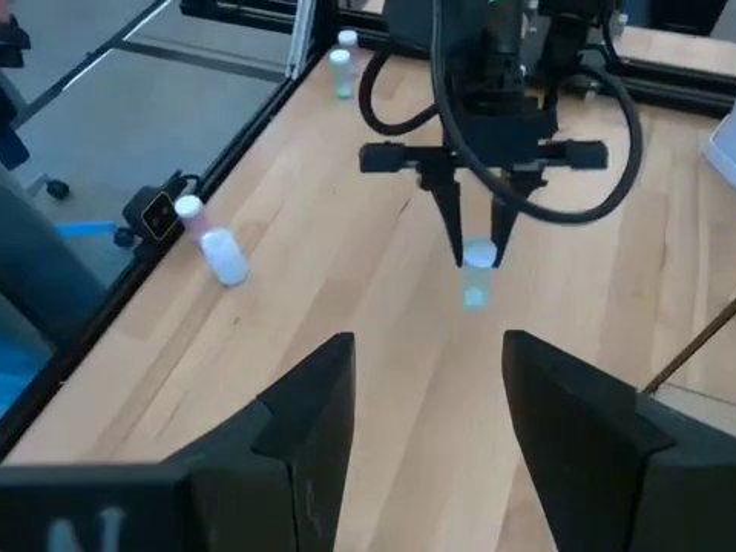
[request] Would the round cap at (479, 247) mostly fit inside a crop of the image's left half?
[reply] No
[request] To crop away whatever lies beyond the bottle at (227, 261), on the side opposite the round cap at (479, 247), which edge of the image would you trim, left or right?
[reply] Left
[request] If the robot shifts sideways to the camera's right, does it go away from or toward the bottle at (227, 261)?
[reply] Away from
